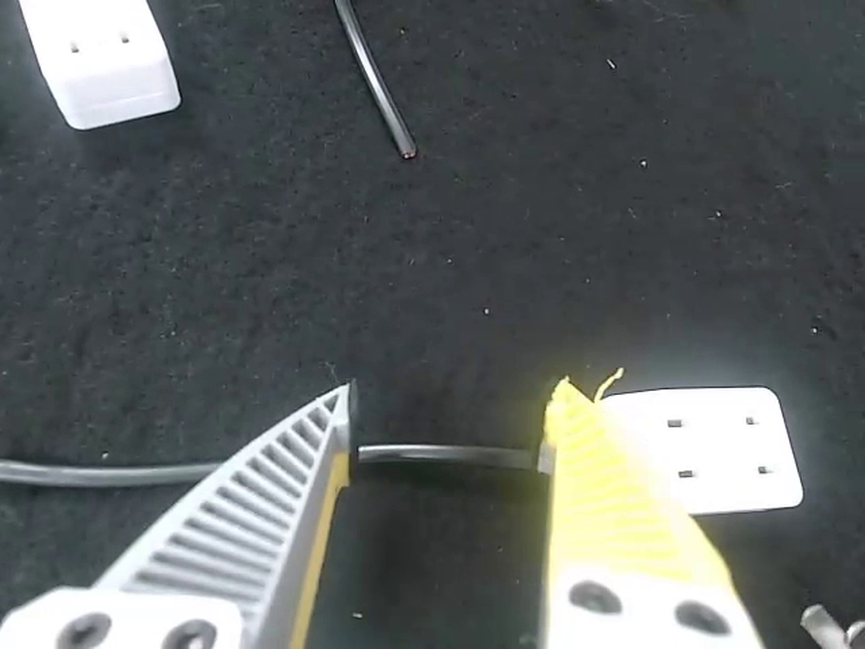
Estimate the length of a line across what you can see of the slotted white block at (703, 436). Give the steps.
Physical span ≈ 3.0 cm
Opposite edges: (700, 388), (708, 514)
Span in the image = √((708 - 700)² + (514 - 388)²) = 126 px
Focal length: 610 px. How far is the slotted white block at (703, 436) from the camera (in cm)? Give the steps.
Distance = focal length × physical span / span in the image = 610 × 3.0 / 126 = 14.5 cm
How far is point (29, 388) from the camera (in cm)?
14.3
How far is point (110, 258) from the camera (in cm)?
15.9
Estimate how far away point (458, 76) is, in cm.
20.4
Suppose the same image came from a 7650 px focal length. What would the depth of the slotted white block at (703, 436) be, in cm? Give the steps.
Distance = focal length × physical span / span in the image = 7650 × 3.0 / 126 = 182.1 cm
